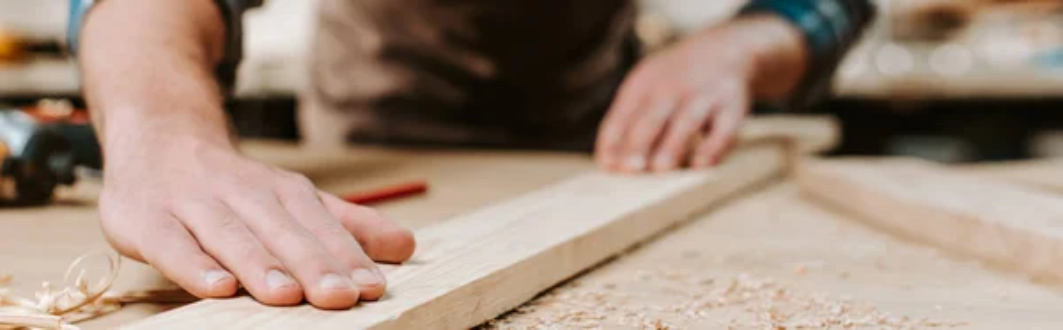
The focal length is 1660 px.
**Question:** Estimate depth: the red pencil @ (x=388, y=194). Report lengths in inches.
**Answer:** About 40.2 in

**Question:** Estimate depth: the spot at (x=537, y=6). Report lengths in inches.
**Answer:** About 54.5 in

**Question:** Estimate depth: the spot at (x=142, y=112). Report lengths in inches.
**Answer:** About 32.7 in

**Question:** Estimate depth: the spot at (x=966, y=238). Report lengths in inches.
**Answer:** About 35.0 in

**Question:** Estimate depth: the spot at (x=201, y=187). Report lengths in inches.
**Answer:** About 29.7 in

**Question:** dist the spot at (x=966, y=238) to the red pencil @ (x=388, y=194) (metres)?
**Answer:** About 0.347 m

